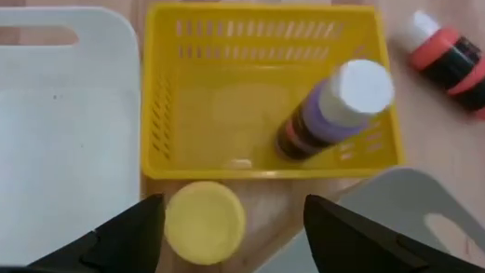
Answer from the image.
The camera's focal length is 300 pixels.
Along the gripper's own axes, the purple paint bottle at (336, 107) is offset from the fingertips by 5.1 cm right, 2.7 cm up and 4.6 cm forward.
Along the gripper's own axes, the yellow paint bottle at (206, 222) is offset from the fingertips by 1.1 cm left, 1.2 cm down and 0.8 cm forward.
